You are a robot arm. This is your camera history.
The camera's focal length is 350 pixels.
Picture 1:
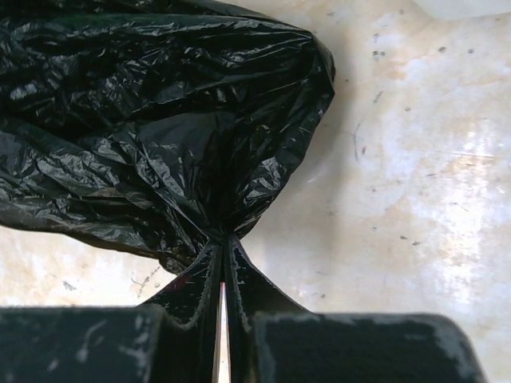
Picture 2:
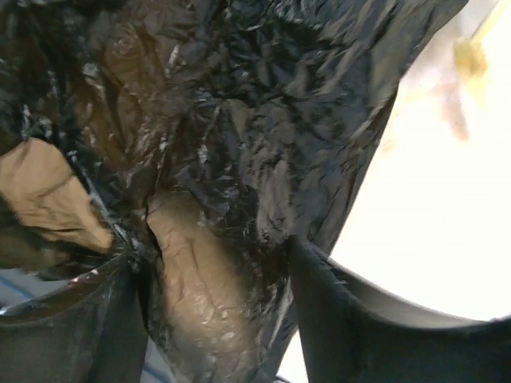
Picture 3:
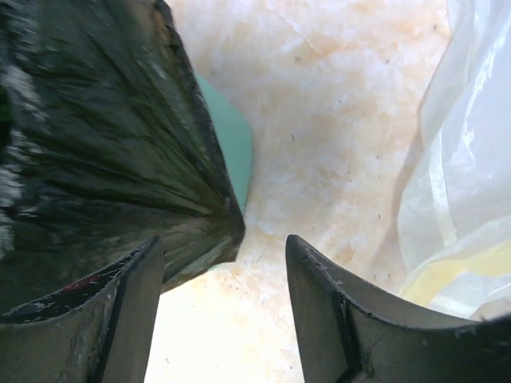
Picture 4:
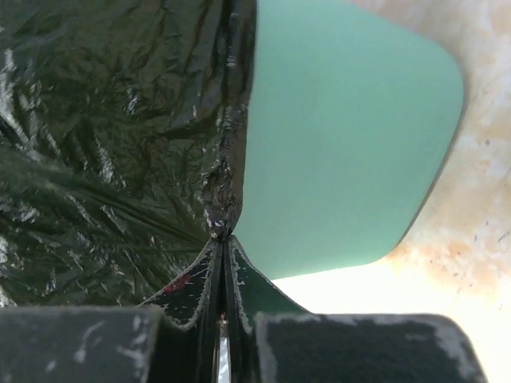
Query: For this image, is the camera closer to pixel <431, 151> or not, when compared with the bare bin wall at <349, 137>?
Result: No.
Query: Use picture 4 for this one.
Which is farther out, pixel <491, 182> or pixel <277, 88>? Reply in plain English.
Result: That's pixel <491, 182>.
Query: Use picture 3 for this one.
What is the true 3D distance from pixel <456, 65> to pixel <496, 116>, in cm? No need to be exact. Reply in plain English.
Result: The distance is about 7 centimeters.
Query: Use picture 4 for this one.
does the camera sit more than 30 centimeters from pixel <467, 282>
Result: No.
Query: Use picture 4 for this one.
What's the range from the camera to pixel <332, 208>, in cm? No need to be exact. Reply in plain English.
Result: Pixel <332, 208> sits about 21 centimeters away.
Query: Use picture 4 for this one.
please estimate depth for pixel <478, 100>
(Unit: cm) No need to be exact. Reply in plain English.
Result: The depth is 23 centimeters.
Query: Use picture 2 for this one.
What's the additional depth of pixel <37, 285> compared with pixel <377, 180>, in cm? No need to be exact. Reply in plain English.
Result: Approximately 8 centimeters.
